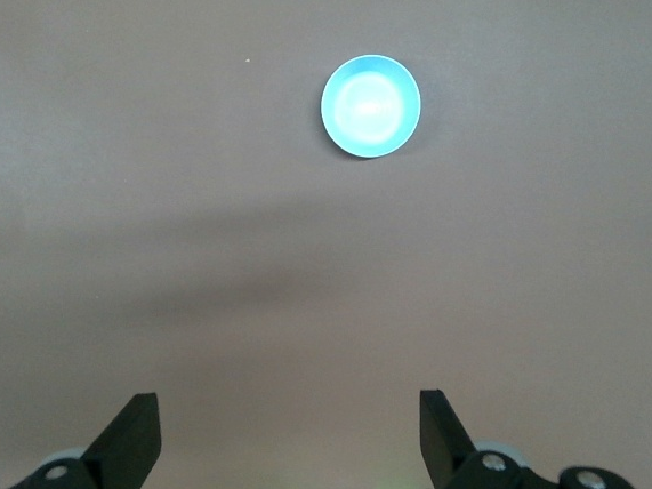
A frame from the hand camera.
Q1. Judging by depth only, is pixel (557, 435) nearer to the viewer than pixel (71, 18)?
A1. no

Q2. Can you tell how far the blue bowl located at (370, 107) is from the camera?
A2. About 56.2 cm.

Q3. Please tell me the depth of pixel (642, 115) as seen from the camera.
A3. It's about 56.2 cm away.

Q4. depth of pixel (330, 374)
A4. Roughly 65.3 cm from the viewpoint.

Q5. Report the depth value at pixel (650, 174).
A5. 57.8 cm.

Q6. distance between the blue bowl located at (370, 107) and pixel (642, 115)?
A6. approx 34.7 cm

Q7. Checking: how far is pixel (206, 239) from my camera right now?
A7. 61.3 cm from the camera.

Q8. Estimate the distance from the camera to pixel (48, 149).
A8. 59.0 cm.

